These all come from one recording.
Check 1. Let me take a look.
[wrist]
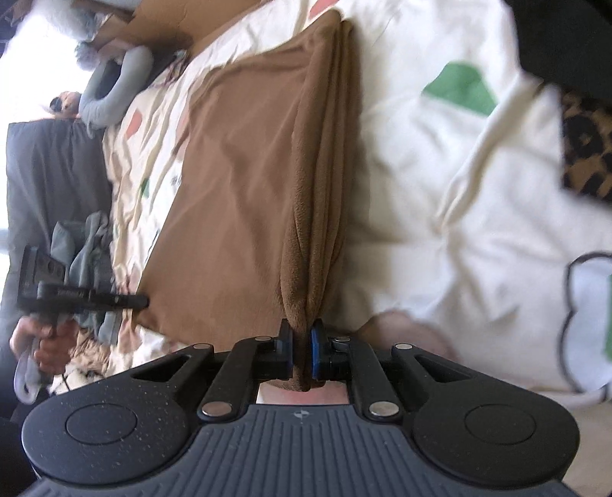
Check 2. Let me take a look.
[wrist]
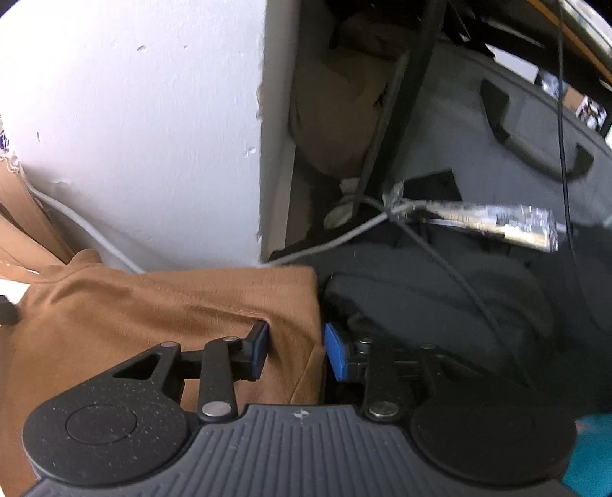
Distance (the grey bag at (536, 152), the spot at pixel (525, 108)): 55 mm
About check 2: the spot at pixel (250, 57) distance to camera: 112 mm
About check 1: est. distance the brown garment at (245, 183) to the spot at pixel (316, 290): 103 mm
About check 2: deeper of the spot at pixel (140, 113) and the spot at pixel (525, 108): The spot at pixel (525, 108)
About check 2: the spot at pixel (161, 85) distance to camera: 119 mm
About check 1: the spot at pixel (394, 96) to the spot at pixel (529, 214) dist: 123 mm
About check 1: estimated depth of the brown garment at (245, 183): 197 mm
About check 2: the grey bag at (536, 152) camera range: 235 mm
